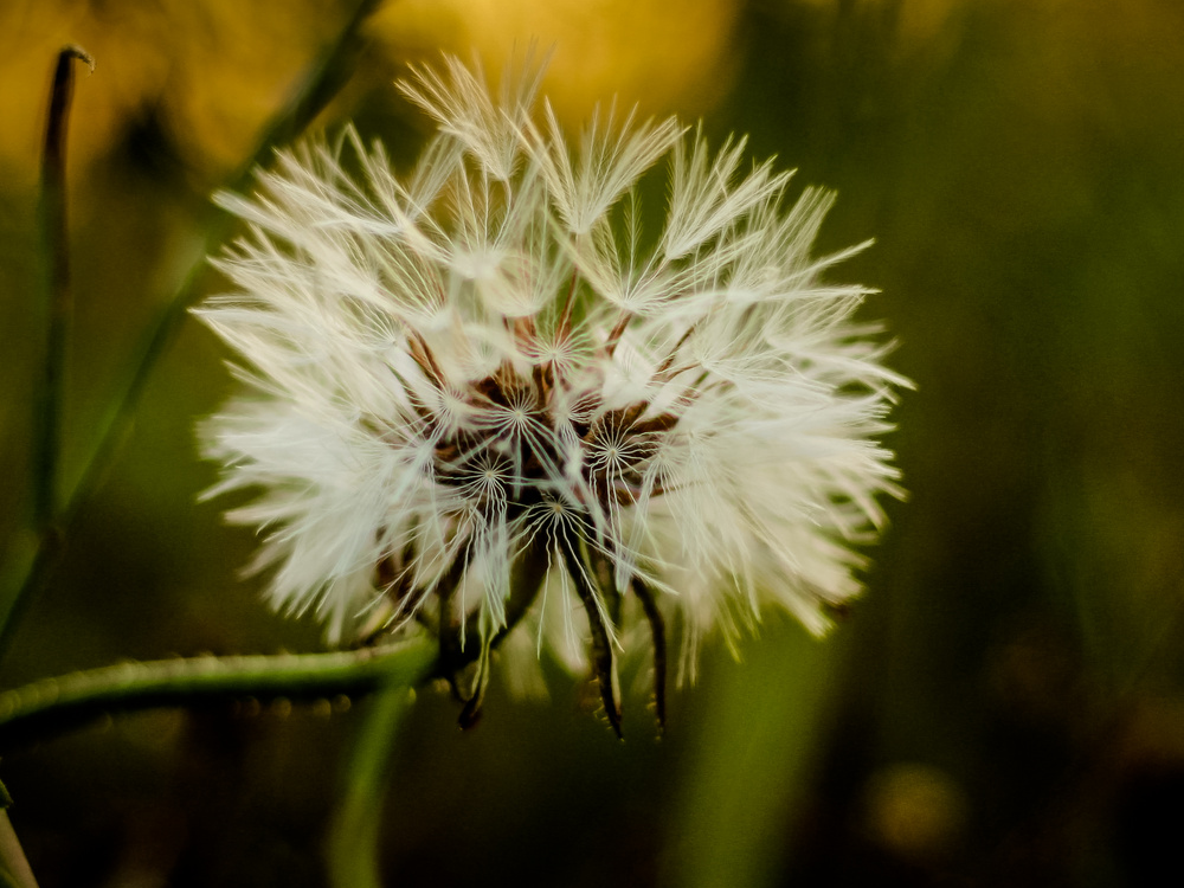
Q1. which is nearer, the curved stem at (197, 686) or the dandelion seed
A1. the curved stem

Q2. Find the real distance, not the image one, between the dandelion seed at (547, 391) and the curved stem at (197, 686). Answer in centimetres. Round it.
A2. 3 centimeters

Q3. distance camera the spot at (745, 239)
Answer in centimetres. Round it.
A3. 10 centimeters

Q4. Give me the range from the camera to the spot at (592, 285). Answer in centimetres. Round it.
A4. 10 centimeters

